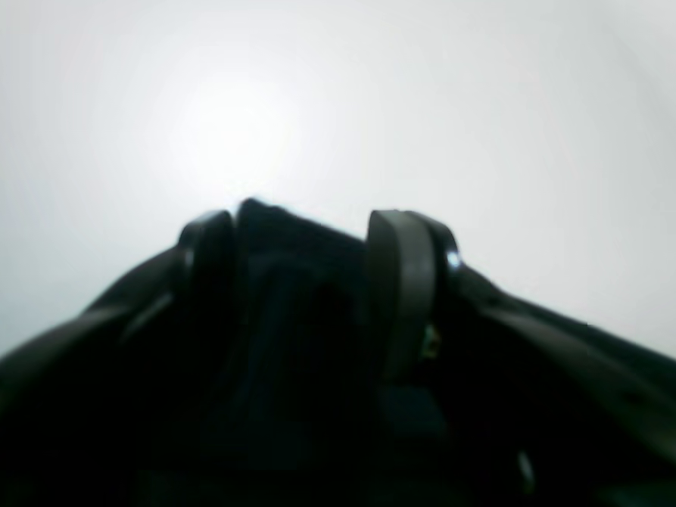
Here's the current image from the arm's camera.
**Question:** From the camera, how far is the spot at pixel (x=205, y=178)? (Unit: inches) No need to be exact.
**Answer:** roughly 6 in

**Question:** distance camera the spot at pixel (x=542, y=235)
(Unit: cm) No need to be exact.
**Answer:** roughly 19 cm

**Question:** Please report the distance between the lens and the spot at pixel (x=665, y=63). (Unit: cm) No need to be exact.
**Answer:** roughly 24 cm

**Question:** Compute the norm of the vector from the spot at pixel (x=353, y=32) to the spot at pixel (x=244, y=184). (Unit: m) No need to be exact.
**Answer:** roughly 0.08 m

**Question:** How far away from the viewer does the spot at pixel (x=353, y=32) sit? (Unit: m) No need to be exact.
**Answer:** roughly 0.18 m

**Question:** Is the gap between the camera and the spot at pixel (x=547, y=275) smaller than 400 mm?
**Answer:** yep

